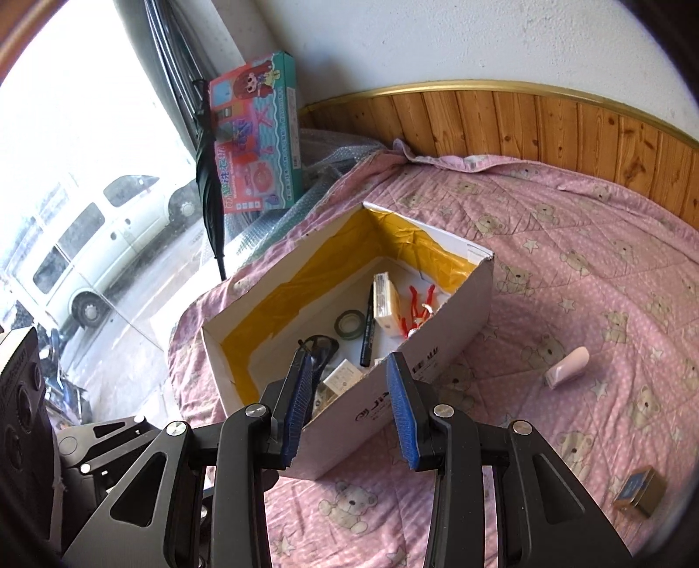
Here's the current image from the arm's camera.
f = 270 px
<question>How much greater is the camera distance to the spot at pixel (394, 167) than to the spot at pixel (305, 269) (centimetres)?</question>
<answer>24.8 cm</answer>
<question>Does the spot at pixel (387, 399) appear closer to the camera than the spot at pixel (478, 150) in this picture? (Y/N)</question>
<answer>Y</answer>
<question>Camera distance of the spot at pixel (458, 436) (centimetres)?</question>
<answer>6.5 cm</answer>
